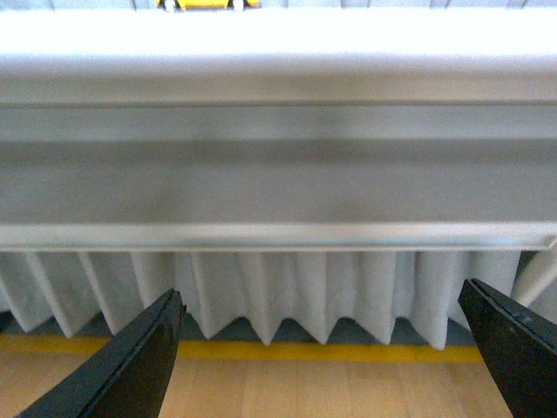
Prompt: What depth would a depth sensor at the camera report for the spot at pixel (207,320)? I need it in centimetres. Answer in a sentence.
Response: By my estimate, the spot at pixel (207,320) is 77.5 cm from the camera.

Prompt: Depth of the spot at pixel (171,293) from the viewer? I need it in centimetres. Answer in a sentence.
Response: The distance from the camera to the spot at pixel (171,293) is 9.5 cm.

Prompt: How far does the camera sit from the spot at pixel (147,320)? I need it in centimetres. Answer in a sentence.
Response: The distance from the camera to the spot at pixel (147,320) is 8.4 cm.

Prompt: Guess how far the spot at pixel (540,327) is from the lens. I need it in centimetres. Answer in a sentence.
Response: The spot at pixel (540,327) sits 7.7 cm from the camera.

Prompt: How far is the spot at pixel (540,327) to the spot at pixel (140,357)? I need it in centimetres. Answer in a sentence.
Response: From the spot at pixel (540,327) to the spot at pixel (140,357) it is 8.9 cm.

